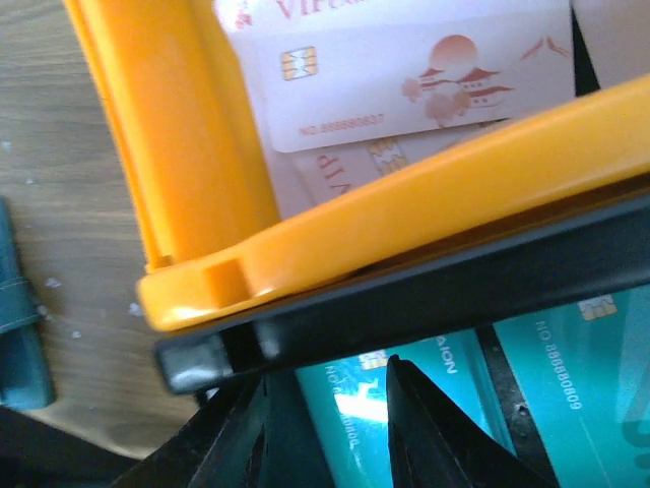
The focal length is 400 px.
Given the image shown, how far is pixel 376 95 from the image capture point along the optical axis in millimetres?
124

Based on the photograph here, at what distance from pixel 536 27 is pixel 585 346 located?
0.088m

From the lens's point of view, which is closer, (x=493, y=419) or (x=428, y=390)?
(x=428, y=390)

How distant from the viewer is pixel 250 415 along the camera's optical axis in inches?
3.13

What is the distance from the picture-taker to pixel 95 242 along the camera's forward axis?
0.564 ft

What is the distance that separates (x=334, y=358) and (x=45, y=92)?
7.54 inches

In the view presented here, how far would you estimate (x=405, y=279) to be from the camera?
5.0 centimetres

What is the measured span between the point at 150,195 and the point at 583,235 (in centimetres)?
9.8

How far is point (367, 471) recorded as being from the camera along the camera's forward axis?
0.132m

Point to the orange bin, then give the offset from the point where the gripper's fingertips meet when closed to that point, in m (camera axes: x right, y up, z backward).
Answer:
[193, 163], offset (-0.041, 0.058, -0.026)

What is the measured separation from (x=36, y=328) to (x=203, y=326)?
0.179 metres

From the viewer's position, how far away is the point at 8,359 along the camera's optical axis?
0.607 ft

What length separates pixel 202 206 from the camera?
11.7 centimetres

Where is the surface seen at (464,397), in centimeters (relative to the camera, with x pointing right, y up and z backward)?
(4.1, -4.5, -11.7)

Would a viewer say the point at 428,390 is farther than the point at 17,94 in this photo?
No

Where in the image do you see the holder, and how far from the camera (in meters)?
(15,336), 0.183 meters

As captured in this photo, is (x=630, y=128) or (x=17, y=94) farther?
(x=17, y=94)

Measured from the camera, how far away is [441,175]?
0.050 meters

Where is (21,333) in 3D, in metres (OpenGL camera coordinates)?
(-0.142, -0.041, -0.183)
